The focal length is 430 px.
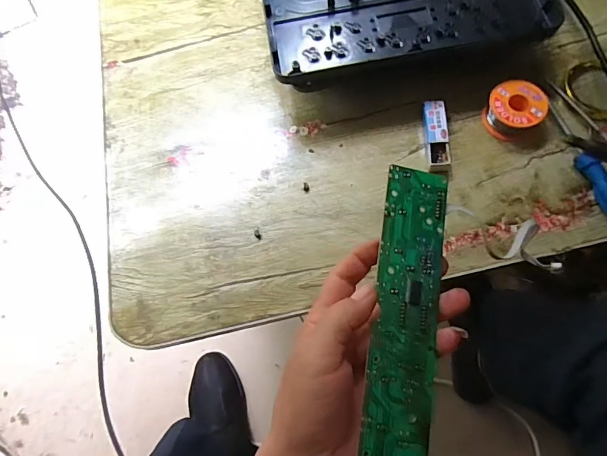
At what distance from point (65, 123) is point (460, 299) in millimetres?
1096

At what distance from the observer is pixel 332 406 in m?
0.26

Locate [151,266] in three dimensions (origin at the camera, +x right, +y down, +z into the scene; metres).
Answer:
(-0.152, 0.038, 0.427)

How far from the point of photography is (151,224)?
0.44m

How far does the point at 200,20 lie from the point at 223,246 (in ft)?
0.99

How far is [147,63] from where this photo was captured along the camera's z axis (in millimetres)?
517

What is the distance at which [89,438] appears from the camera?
824 millimetres

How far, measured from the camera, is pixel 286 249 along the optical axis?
0.42 metres

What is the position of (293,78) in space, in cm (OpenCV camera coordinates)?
(-1.0, -15.0, 42.3)

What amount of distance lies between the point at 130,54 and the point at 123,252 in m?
0.26

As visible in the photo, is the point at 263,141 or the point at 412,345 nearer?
the point at 412,345

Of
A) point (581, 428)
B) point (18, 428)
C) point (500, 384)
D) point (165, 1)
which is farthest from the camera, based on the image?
point (18, 428)

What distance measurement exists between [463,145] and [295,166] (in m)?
0.17

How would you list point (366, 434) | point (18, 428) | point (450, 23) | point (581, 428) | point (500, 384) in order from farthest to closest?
point (18, 428)
point (500, 384)
point (450, 23)
point (581, 428)
point (366, 434)

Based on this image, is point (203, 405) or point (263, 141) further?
point (203, 405)

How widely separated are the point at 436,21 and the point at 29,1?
1277 mm

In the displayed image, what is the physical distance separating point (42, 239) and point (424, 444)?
967 millimetres

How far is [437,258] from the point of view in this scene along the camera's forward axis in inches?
11.83

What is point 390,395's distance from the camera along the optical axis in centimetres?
27.5

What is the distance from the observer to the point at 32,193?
1.01m

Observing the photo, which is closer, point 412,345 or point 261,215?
point 412,345

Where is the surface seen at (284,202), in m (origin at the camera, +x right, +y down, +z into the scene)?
(-0.019, -0.026, 0.434)

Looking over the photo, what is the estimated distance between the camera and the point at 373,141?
1.475ft
